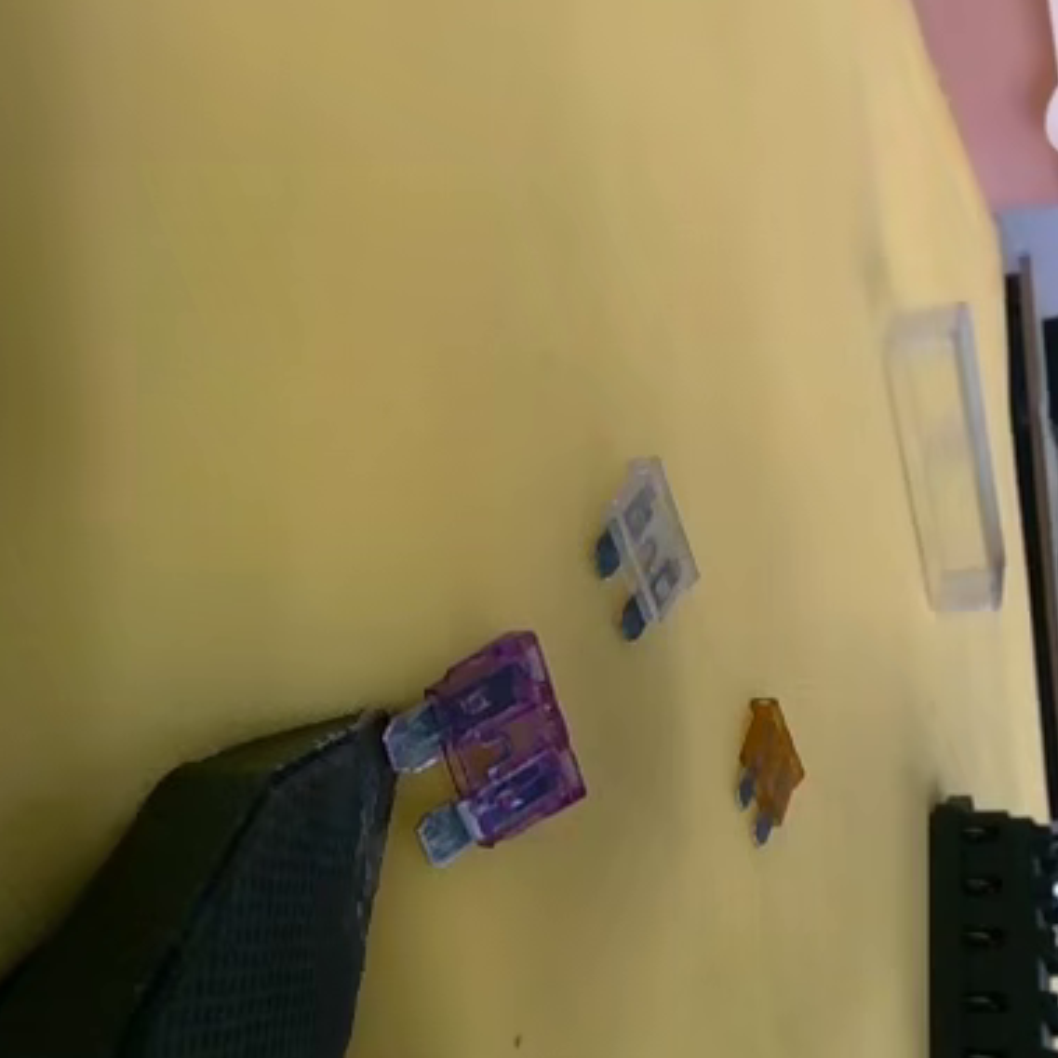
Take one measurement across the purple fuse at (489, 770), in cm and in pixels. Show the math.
Real span ~ 1.6 cm
Edges: (452, 670), (513, 832)
Apparent span = sqrt((513 - 452)**2 + (832 - 670)**2) = 173 px
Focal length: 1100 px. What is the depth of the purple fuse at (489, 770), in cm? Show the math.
Distance = focal length * real span / apparent span = 1100 * 1.6 / 173 = 10.2 cm
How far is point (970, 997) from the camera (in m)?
0.294
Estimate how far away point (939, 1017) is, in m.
0.290
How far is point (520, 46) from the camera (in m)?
0.132
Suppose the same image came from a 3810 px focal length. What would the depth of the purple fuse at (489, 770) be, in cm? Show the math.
Distance = focal length * real span / apparent span = 3810 * 1.6 / 173 = 35.2 cm
